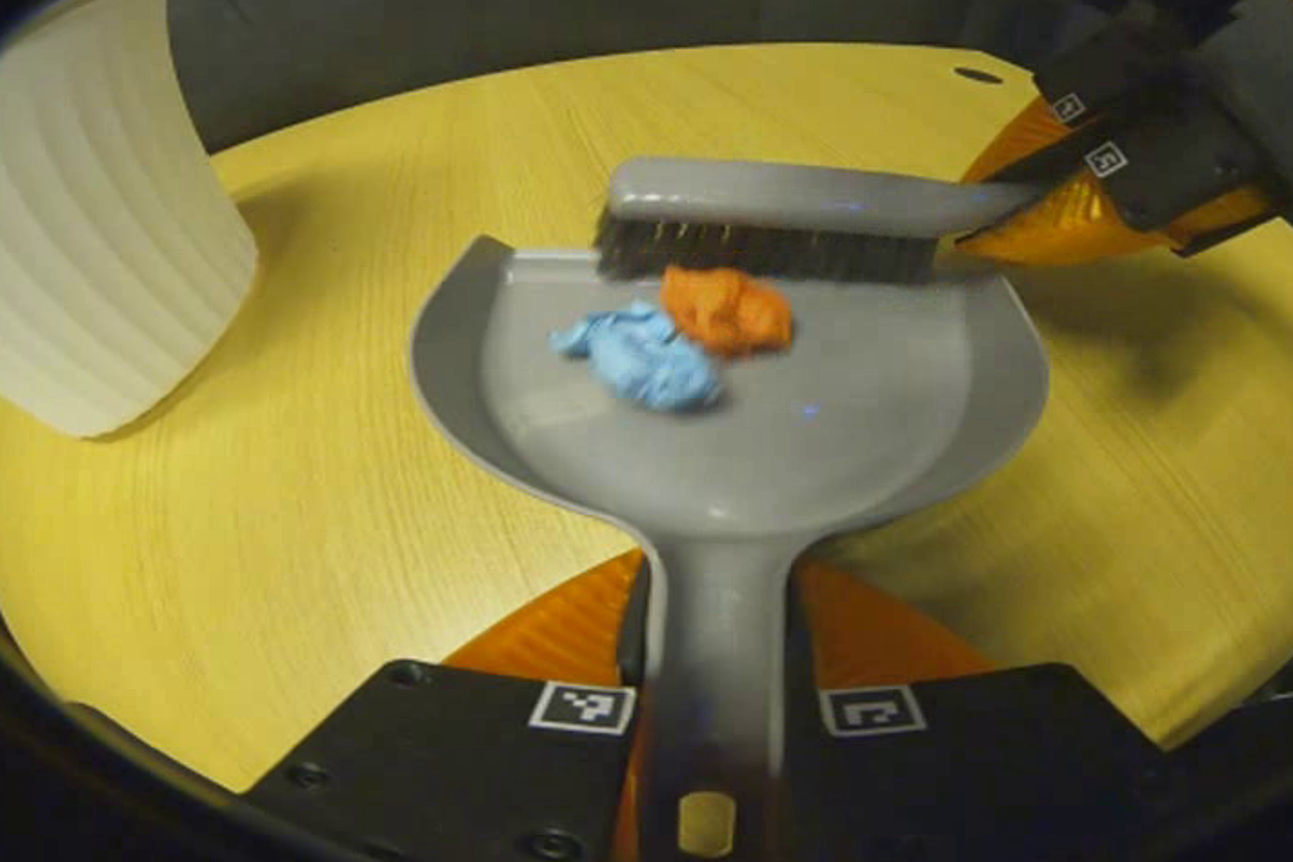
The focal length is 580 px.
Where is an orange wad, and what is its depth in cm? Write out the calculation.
Position in the image: (726, 310)
Edges: (667, 313), (791, 317)
Apparent size = √((791 - 667)² + (317 - 313)²) = 124 px
True size ≈ 4.3 cm
Depth = focal length · true size / apparent size = 580 · 4.3 / 124 = 20.1 cm
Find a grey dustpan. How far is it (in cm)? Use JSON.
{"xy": [733, 400], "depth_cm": 19.5}
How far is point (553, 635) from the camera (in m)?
0.096
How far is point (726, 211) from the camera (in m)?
0.203
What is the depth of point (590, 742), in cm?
6.1
